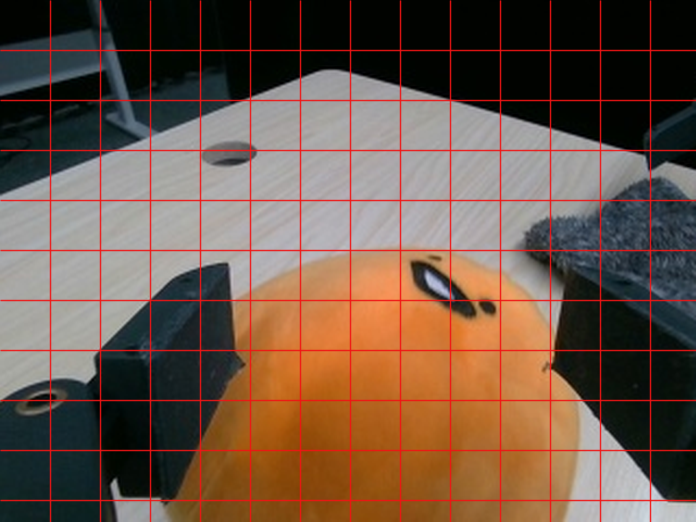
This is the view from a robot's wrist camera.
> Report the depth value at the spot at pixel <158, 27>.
It's roughly 81.8 in from the lens.
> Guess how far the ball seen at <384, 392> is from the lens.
Somewhere near 3.4 in.
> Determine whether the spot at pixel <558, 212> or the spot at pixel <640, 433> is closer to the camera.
That's the spot at pixel <640, 433>.
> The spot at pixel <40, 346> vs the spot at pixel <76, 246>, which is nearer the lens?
Looks like the spot at pixel <40, 346>.
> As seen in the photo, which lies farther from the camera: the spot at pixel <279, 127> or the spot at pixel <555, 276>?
The spot at pixel <279, 127> is more distant.
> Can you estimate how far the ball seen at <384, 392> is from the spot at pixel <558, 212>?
About 12.8 in.
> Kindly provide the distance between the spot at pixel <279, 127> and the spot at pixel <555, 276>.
About 12.0 in apart.
